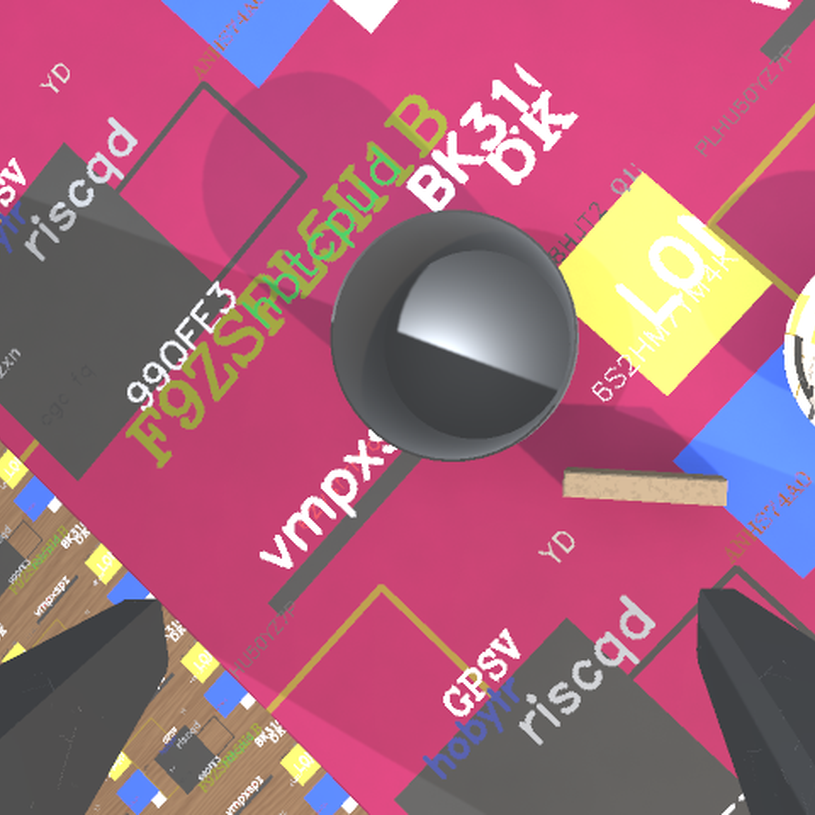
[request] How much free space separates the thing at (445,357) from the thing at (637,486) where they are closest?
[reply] 0.023 metres
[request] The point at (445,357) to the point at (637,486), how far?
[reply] 0.109 metres
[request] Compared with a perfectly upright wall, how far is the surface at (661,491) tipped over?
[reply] 89 degrees
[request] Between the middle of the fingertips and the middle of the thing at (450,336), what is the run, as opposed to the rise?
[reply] 0.074 metres
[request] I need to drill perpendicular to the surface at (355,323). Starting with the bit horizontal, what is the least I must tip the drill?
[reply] 5 degrees
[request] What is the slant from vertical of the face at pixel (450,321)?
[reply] 90 degrees
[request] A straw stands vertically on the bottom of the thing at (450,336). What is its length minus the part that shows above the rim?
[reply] 0.057 metres
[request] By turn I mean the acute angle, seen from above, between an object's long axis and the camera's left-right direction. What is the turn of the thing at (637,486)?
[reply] 2 degrees
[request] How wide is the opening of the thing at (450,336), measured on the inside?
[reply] 0.100 metres
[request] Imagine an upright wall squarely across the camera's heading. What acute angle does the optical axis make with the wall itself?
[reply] 15 degrees
